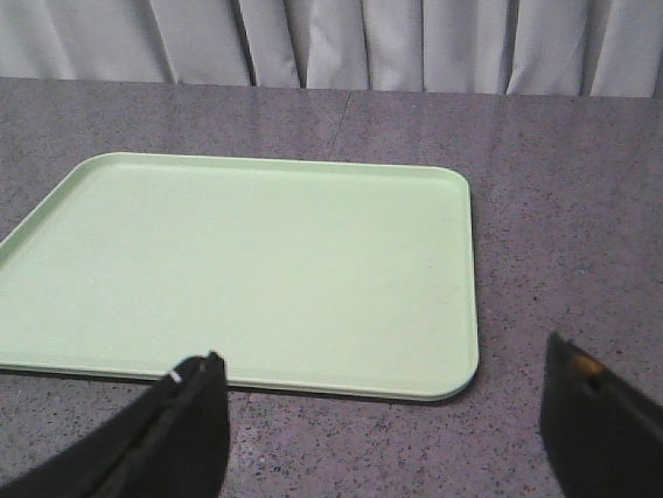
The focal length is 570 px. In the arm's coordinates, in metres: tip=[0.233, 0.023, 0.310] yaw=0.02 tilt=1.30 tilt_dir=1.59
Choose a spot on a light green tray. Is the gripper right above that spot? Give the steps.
Light green tray: at (325, 275)
Where the gripper would land: below the picture
Gap right in the picture ≈ -0.046 m
Gap up in the picture ≈ 0.265 m
Picture right, in the arm's axes = (cos(yaw), sin(yaw)) = (cos(0.02), sin(0.02)) = (1.000, 0.020)
Picture up, in the arm's axes = (-sin(yaw), cos(yaw)) = (-0.020, 1.000)
Move = gap right × picture right + gap up × picture up = -0.046 × (1.000, 0.020) + 0.265 × (-0.020, 1.000) = (-0.051, 0.264) m
Goal = tip + move = (0.233, 0.023) + (-0.051, 0.264) = (0.182, 0.287) m
Distance to move = √((-0.051)² + 0.264²) = 0.269 m
Lined up (within 0.02 m)? 0.269 ≥ 0.02, so no
